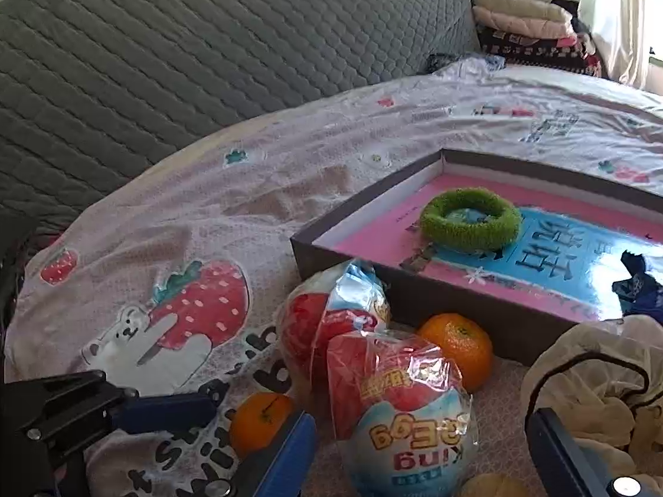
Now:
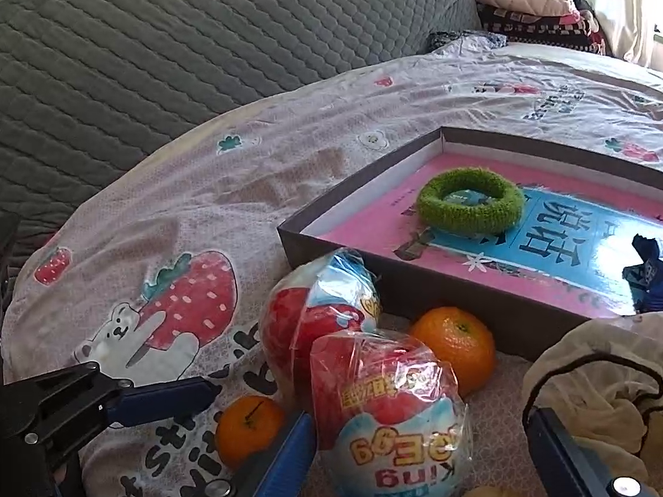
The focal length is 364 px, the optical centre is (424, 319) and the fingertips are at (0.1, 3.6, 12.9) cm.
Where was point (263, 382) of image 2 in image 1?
[274, 380]
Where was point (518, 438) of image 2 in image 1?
[515, 433]
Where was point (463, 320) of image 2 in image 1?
[463, 325]
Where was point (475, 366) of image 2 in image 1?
[474, 365]
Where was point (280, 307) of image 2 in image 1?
[300, 310]
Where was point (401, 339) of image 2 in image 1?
[409, 339]
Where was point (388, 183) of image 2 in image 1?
[392, 200]
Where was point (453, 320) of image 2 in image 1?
[454, 325]
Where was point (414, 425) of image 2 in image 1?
[428, 412]
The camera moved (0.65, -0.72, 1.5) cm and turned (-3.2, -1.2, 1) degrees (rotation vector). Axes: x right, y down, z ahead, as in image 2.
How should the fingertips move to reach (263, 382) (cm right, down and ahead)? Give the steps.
Match in image 1: (274, 380)
Lens distortion: too large to triangulate
Depth by eye: about 17.0 cm
Right of the camera: about -8.2 cm
Down from the camera: about 3.2 cm
From the fingertips = (right, down, depth) - fingertips = (-8.2, 3.2, 17.0) - (0.1, 3.6, 12.9) = (-8.3, -0.4, 4.1) cm
If I closed now, would that point be between the fingertips? no
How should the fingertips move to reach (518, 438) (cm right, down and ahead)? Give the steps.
Match in image 1: (515, 433)
Lens distortion: small
With the camera's turn undone = (515, 433) rotated by (3.2, 1.2, -1) degrees = (523, 410)
Shift in y = 410 - 438 = -28 px
Pixels from centre = 410 - 319 = 91 px
Depth = (focal length * move down - pixels from centre * move ahead) / shift = (364 * (-0.72) - 91 * 1.5) / (-28) = (-262.08 - 136.5) / (-28) = -398.58 / (-28) = 14.2 cm
Right of the camera: about 3.9 cm
Down from the camera: about 5.0 cm
From the fingertips = (right, down, depth) - fingertips = (3.9, 5.0, 14.2) - (0.1, 3.6, 12.9) = (3.8, 1.4, 1.3) cm
If I closed now, would that point be between the fingertips? maybe
